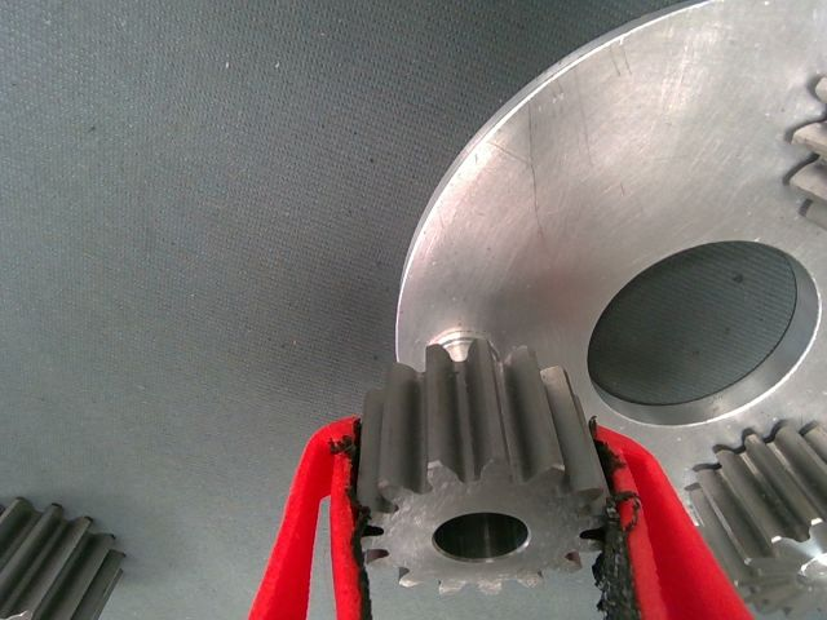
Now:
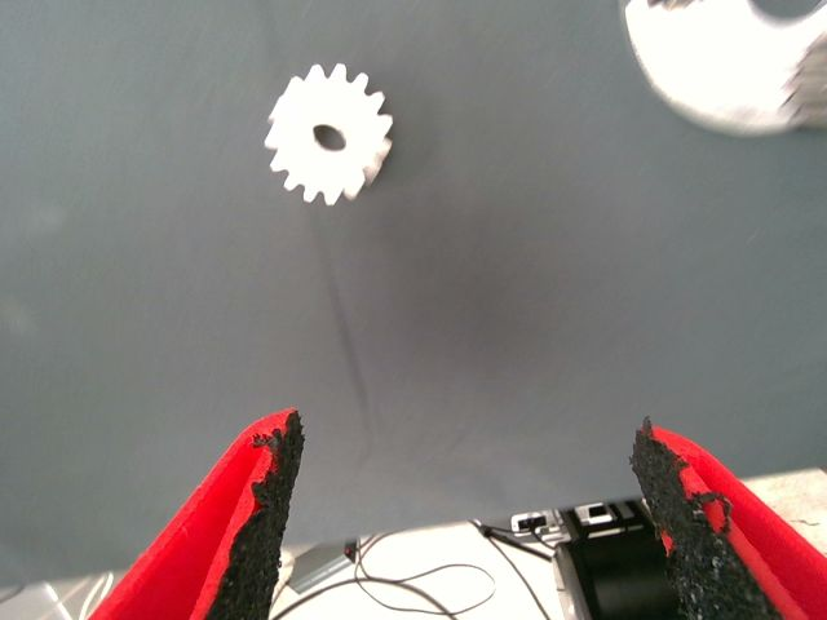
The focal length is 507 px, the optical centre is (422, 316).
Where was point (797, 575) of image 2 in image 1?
on the gripper
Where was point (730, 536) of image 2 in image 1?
on the gripper
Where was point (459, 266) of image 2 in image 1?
out of view
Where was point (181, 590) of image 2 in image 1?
on the gripper
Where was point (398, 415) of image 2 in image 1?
out of view
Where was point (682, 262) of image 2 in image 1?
out of view
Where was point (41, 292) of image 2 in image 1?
out of view
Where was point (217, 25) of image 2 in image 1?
out of view
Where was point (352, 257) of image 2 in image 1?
out of view
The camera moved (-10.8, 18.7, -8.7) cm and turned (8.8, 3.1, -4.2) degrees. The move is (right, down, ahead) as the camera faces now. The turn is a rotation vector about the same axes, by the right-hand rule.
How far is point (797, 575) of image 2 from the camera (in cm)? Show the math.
Match in image 1: it moves with the camera, so can't triangulate
Depth by eye ≈ 6.4 cm
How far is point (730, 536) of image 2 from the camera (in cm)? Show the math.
Match in image 1: it moves with the camera, so can't triangulate
Depth by eye ≈ 6.9 cm
